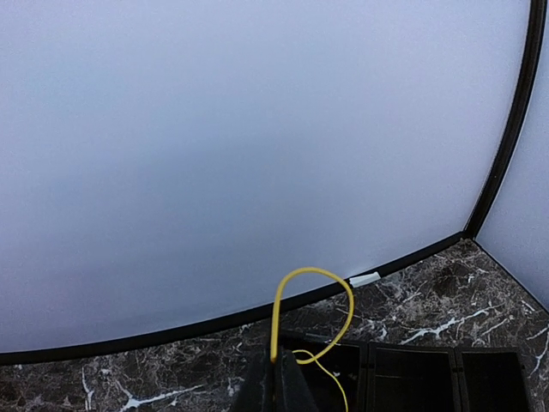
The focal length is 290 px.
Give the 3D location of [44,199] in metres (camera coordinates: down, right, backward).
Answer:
(-0.008, -0.235, -0.249)

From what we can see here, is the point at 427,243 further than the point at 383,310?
Yes

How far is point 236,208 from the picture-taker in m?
0.350

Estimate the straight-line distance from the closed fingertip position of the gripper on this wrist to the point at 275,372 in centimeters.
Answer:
1.5

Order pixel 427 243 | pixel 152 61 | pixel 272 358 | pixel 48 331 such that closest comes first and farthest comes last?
pixel 272 358 → pixel 152 61 → pixel 48 331 → pixel 427 243

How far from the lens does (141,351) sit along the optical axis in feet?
1.216

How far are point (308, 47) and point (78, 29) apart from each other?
222 millimetres

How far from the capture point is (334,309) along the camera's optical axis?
1.475ft

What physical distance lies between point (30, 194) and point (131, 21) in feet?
0.656

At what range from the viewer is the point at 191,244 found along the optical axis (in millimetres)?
354

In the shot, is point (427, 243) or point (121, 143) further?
point (427, 243)

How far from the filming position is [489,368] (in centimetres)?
29.6

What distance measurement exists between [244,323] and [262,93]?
13.43 inches

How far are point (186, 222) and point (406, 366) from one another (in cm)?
33.8

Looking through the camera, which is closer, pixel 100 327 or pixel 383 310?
pixel 100 327

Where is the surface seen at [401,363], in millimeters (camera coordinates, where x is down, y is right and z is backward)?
(202, 173, -317)

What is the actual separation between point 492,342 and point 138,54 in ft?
2.092

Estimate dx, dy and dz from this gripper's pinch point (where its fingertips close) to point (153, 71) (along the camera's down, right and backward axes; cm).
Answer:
(-17.6, -10.5, -14.0)

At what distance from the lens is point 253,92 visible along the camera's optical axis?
280mm

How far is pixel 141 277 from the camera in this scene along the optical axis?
352 mm

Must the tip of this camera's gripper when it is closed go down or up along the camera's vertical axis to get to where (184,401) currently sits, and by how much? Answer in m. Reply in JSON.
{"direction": "down", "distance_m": 0.199}

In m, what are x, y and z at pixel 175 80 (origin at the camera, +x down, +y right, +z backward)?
(-0.117, -0.084, -0.245)

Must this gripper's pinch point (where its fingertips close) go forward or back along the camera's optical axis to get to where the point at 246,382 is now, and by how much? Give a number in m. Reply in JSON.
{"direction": "back", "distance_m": 0.020}

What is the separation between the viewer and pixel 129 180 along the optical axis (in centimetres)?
28.0

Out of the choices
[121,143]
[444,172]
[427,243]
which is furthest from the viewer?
[427,243]

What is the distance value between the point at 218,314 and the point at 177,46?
38.5 centimetres

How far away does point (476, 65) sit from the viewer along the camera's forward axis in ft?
1.202
